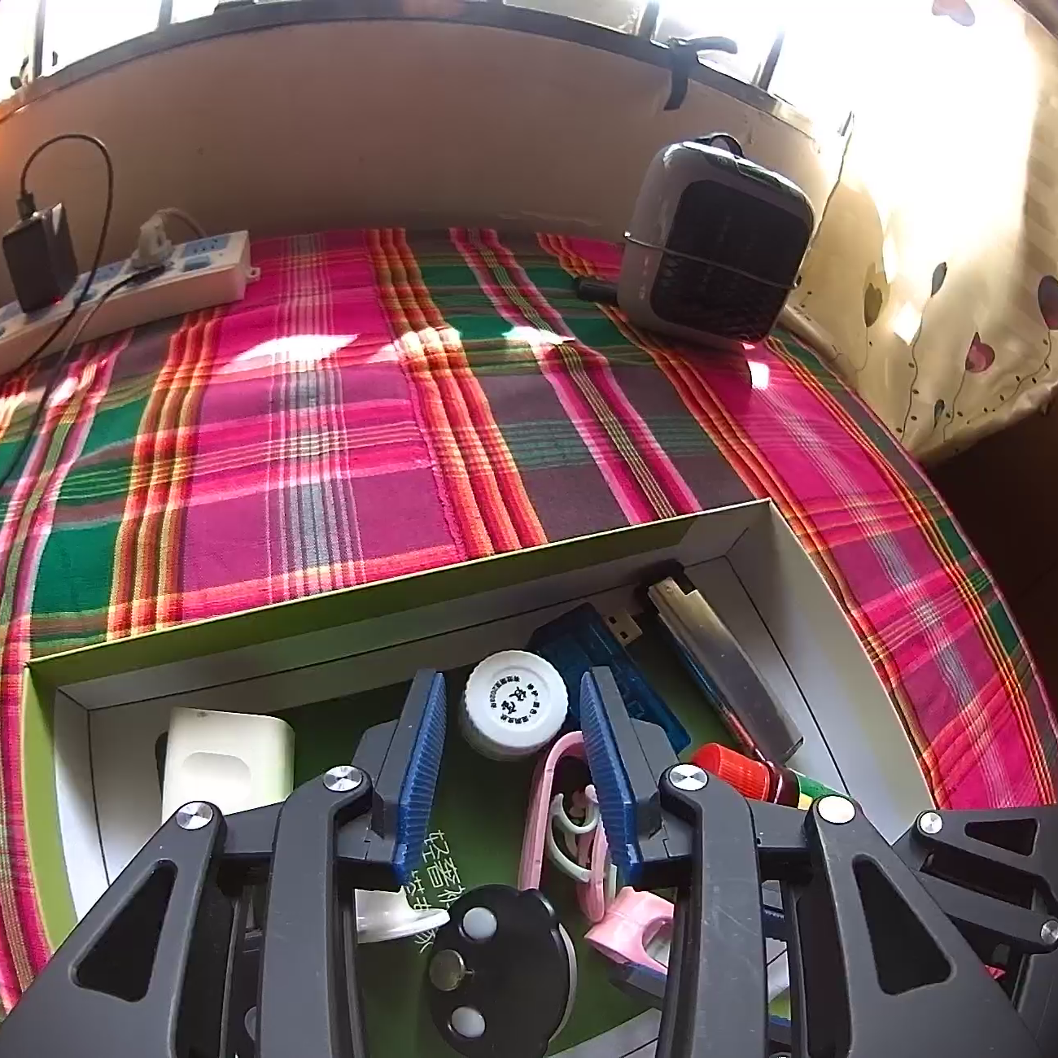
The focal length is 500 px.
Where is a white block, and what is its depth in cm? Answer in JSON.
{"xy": [225, 761], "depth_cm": 9.8}
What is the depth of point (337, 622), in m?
0.122
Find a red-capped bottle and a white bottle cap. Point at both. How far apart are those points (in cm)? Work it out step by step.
Red-capped bottle: at (739, 770), depth ≈ 11.2 cm
White bottle cap: at (514, 704), depth ≈ 12.3 cm
Gap in the image plane ≈ 6.1 cm
Depth gap = 12.3 - 11.2 = 1.1 cm
Distance = sqrt(gap in the image plane^2 + depth gap^2) = sqrt(6.1^2 + 1.1^2) = 6.2 cm
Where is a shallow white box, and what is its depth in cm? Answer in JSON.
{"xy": [365, 627], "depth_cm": 12.8}
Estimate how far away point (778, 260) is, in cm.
24.3
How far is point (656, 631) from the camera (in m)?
0.162
